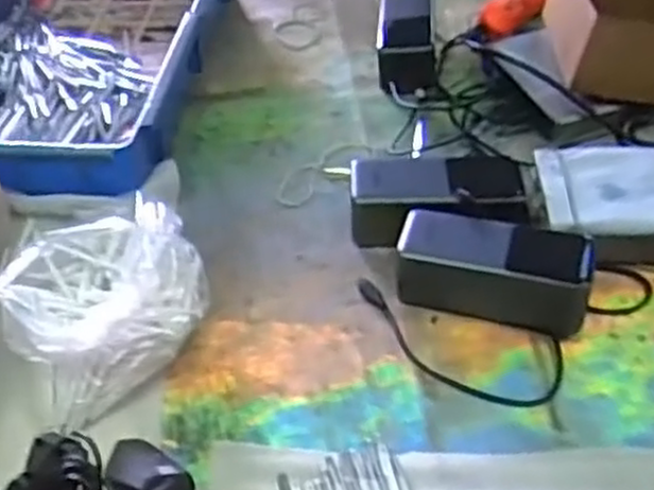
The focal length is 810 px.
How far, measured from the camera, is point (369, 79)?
32.89 inches

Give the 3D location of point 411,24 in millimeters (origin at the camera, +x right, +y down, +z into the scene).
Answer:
(84, -221, 817)

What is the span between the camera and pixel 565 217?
0.621m

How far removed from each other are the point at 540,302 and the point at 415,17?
0.366m

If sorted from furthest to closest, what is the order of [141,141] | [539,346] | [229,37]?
[229,37] → [141,141] → [539,346]

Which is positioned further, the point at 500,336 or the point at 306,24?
the point at 306,24

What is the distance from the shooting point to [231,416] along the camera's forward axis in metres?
0.552

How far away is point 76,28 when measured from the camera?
0.925 meters

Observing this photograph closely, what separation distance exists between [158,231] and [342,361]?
161mm

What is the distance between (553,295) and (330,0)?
527 mm

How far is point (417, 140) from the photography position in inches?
29.93

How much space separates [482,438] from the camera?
1.757 feet

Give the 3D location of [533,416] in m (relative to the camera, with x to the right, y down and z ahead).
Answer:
(0.134, 0.112, 0.549)

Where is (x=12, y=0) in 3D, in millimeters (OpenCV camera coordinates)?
(-383, -299, 947)

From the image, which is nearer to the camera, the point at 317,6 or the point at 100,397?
the point at 100,397

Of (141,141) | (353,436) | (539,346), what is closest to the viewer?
(353,436)

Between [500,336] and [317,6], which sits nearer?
[500,336]

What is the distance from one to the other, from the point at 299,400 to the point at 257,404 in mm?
29

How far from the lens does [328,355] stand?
587 mm

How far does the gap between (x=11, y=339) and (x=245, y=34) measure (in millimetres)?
482

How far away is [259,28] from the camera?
90.5 cm

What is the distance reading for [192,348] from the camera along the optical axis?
0.594 m

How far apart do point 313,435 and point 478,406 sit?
0.359 feet
